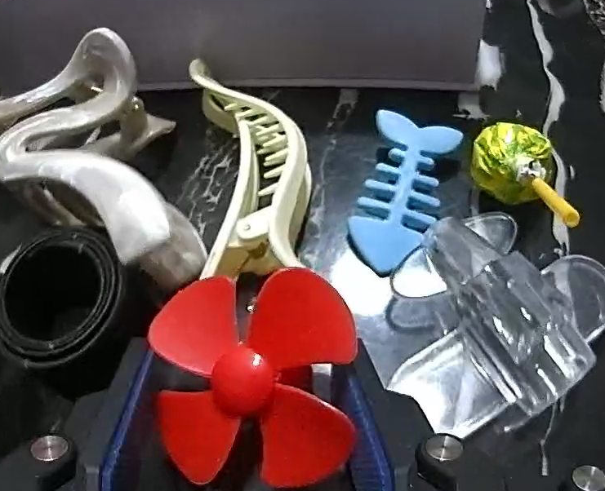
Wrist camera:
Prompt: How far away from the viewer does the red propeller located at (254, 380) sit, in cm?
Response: Approx. 10.2 centimetres.

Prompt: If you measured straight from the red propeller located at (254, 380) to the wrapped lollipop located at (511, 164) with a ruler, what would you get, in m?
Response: Approx. 0.091 metres.

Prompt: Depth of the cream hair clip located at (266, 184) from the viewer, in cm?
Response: Approx. 14.7 centimetres.

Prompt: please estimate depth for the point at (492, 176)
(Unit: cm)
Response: Approx. 14.0 centimetres.

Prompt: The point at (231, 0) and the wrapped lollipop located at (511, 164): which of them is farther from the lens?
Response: The point at (231, 0).

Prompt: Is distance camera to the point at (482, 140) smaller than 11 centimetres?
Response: No.

